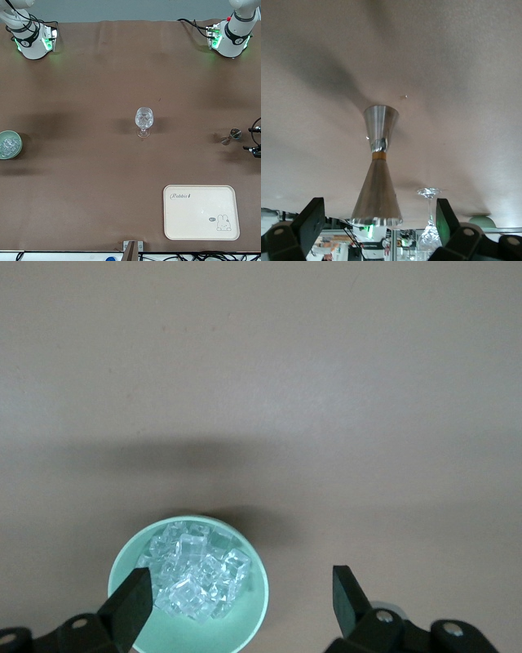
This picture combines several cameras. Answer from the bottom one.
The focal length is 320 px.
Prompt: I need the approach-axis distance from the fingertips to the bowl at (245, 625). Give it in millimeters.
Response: Around 106 mm.

